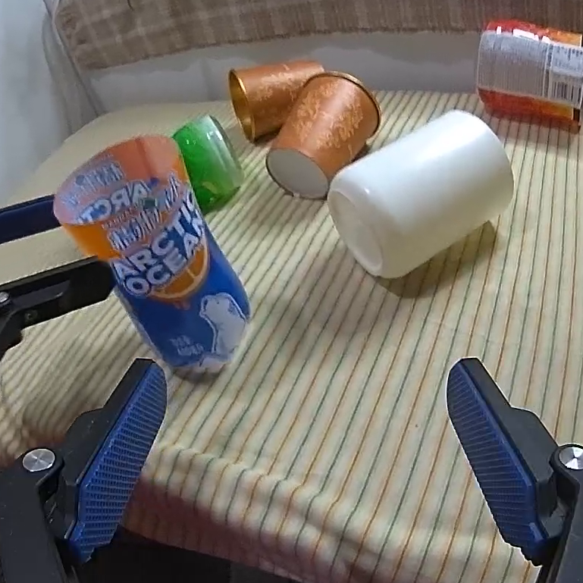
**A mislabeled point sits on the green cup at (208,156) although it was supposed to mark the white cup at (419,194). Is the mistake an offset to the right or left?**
Left

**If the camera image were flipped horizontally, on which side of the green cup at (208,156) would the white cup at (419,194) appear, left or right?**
Left

